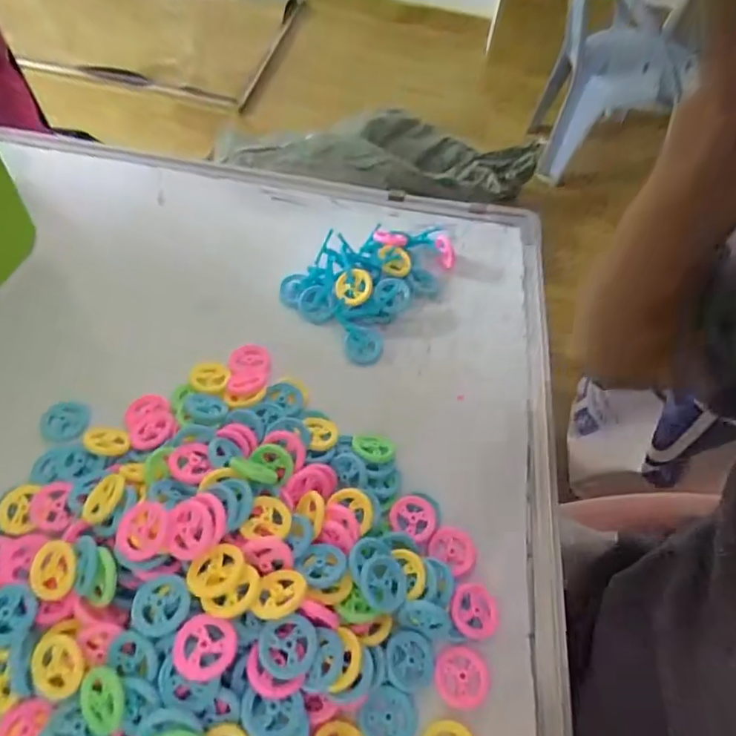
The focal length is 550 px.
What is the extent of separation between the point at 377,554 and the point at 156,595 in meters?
0.12

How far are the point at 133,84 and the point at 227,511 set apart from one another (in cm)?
141.7

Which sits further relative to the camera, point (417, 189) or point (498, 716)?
point (417, 189)

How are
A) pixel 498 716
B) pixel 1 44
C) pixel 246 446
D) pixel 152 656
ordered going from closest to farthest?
pixel 152 656, pixel 246 446, pixel 498 716, pixel 1 44

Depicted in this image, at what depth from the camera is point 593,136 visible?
1.33 metres

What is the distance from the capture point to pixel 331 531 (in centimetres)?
32.2

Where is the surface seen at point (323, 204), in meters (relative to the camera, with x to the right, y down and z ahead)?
(-0.044, -0.160, 0.537)

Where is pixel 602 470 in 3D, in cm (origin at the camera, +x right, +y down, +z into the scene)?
(33.1, 14.4, 77.4)

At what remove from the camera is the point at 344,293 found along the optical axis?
44.0 centimetres

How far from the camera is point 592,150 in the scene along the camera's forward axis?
134.8cm

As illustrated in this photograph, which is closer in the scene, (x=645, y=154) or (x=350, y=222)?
(x=350, y=222)

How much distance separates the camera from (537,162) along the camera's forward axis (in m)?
1.25

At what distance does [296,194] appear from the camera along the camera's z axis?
538mm

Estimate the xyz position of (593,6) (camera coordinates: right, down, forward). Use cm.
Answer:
(53.1, -85.2, 129.4)

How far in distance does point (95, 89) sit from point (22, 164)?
3.165 feet

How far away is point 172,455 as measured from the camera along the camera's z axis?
332mm

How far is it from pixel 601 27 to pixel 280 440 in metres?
1.49

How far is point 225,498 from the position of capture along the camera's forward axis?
30.3 cm

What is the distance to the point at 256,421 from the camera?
36.3 cm

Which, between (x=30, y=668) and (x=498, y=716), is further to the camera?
(x=498, y=716)

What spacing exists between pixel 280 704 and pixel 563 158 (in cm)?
133.7

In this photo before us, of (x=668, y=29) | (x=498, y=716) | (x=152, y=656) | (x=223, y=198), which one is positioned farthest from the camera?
(x=668, y=29)

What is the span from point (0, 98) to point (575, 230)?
3.616 ft
